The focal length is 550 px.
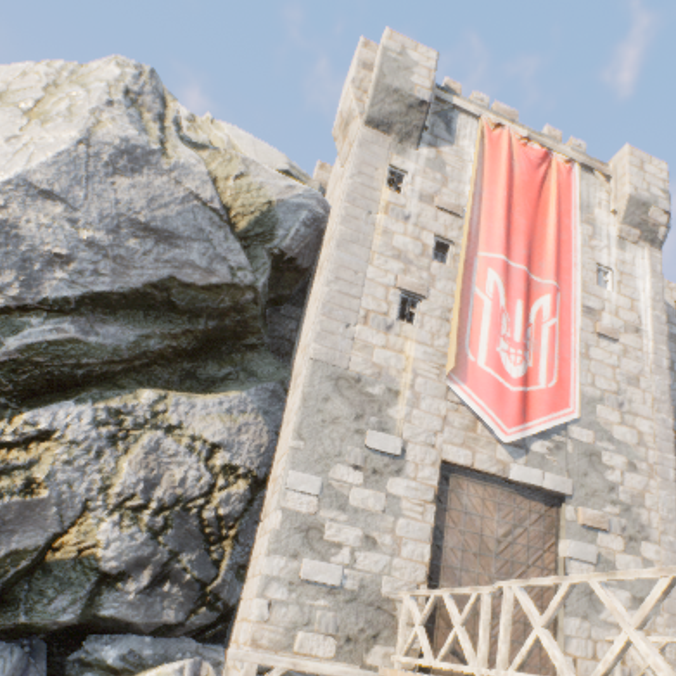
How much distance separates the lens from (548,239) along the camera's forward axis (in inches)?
563

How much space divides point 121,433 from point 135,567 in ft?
7.88

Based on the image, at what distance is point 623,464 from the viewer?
12014 mm

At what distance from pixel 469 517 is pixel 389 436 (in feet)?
7.62

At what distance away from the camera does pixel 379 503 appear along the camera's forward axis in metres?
9.93

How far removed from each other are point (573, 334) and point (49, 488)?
11464 millimetres

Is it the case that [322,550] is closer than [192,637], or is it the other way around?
[322,550]

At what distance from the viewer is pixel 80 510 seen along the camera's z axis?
913cm

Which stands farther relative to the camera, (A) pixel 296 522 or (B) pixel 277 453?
(B) pixel 277 453

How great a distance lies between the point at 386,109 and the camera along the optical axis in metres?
14.3

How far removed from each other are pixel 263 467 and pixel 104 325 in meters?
4.06

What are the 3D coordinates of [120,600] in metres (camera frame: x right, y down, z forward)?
(-3.69, 4.48, 9.00)

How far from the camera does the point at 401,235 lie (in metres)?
13.0

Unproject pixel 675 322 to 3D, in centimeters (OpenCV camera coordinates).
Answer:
(1192, -46, 1923)

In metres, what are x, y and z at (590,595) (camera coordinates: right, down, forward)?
(5.12, 5.21, 10.29)

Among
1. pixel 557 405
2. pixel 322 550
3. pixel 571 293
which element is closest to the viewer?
pixel 322 550

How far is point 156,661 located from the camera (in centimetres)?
921

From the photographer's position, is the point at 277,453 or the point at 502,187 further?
the point at 502,187

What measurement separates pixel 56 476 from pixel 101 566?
168 centimetres

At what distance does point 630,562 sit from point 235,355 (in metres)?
9.79

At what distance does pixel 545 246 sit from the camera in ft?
46.7

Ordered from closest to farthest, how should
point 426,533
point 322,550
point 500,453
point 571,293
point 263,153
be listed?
point 322,550 < point 426,533 < point 500,453 < point 571,293 < point 263,153

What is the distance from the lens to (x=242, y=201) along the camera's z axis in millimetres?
14902
